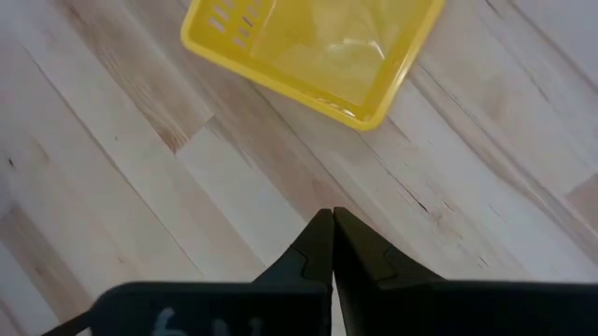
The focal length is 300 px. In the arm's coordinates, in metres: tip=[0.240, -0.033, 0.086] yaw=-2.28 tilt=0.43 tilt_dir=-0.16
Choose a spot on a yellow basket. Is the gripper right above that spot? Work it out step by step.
Yellow basket: at (329, 50)
Going straight down, the gripper lands at: (353, 198)
Offset right in the image ≈ -0.015 m
Offset up in the image ≈ 0.097 m
Image right, in the arm's axes = (cos(yaw), sin(yaw)) = (cos(-2.28), sin(-2.28)) = (-0.651, -0.759)
Image up, in the arm's axes = (-sin(yaw), cos(yaw)) = (0.759, -0.651)
Move = offset right * image right + offset up * image up = -0.015 * (-0.651, -0.759) + 0.097 * (0.759, -0.651) = (0.083, -0.052) m
Target = tip + move = (0.240, -0.033) + (0.083, -0.052) = (0.323, -0.085) m
Distance to move = sqrt(0.083^2 + (-0.052)^2) = 0.098 m
Lined up (within 0.02 m)? 0.098 >= 0.02, so no
